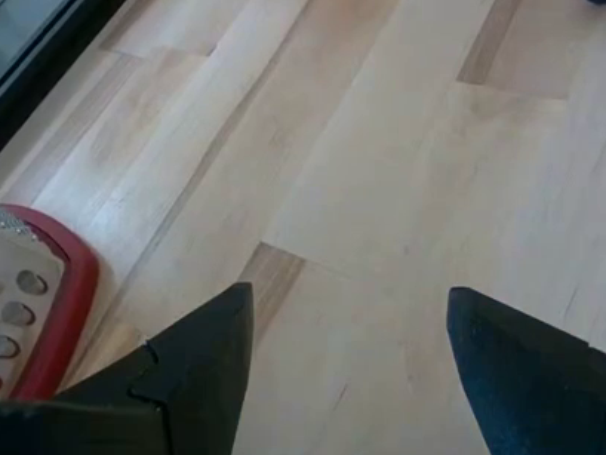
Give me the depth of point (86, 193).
That's 23.8cm.
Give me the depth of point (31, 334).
That's 18.5cm.
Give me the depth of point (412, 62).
That's 21.2cm.
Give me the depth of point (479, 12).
That's 21.3cm.
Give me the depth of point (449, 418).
That's 14.3cm.
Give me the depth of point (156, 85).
That's 26.1cm.
